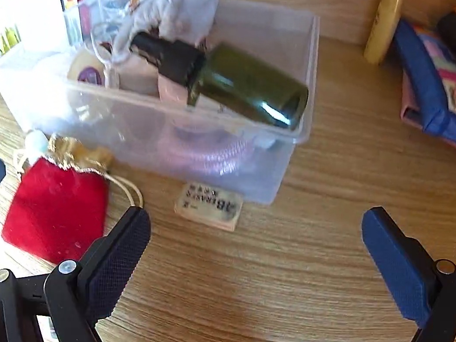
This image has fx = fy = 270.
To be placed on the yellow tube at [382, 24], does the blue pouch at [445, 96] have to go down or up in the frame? Up.
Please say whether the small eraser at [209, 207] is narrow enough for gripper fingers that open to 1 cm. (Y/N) N.
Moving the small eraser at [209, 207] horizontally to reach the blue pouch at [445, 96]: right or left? Right.
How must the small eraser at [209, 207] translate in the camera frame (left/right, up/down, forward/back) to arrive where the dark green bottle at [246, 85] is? Right by 2.5 cm; up by 6.7 cm; back by 4.4 cm.
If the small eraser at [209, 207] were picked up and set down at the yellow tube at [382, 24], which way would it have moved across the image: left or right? Right.
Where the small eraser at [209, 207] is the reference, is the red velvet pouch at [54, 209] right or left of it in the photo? Left.
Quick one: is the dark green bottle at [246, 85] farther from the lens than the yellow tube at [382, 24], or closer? Closer.
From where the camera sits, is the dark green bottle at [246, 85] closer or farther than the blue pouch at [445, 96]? Closer.
